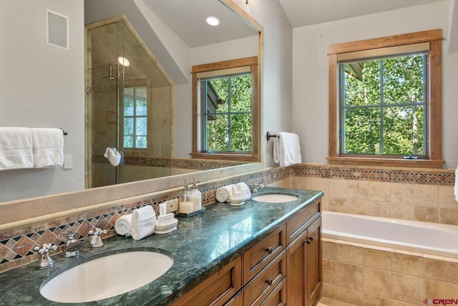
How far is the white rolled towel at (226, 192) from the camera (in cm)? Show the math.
Edges: (216, 200), (234, 184)
True size ≈ 15.9 cm
Apparent size = √((234 - 216)² + (200 - 184)²) = 24 px
Focal length ≈ 280 px
Distance from the camera = focal length × true size / apparent size = 280 × 15.9 / 24 = 185.5 cm
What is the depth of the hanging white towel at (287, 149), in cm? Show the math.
Edges: (286, 132), (286, 166)
True size ≈ 33.8 cm
Apparent size = 166 - 132 = 34 px
Distance from the camera = focal length × true size / apparent size = 280 × 33.8 / 34 = 278.4 cm
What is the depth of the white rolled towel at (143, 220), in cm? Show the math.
Edges: (143, 206), (143, 238)
True size ≈ 13.3 cm
Apparent size = 238 - 206 = 32 px
Distance from the camera = focal length × true size / apparent size = 280 × 13.3 / 32 = 116.4 cm
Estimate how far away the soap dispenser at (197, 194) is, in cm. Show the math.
Edges: (194, 177), (198, 210)
True size ≈ 19.0 cm
Apparent size = √((198 - 194)² + (210 - 177)²) = 33 px
Distance from the camera = focal length × true size / apparent size = 280 × 19.0 / 33 = 161.2 cm
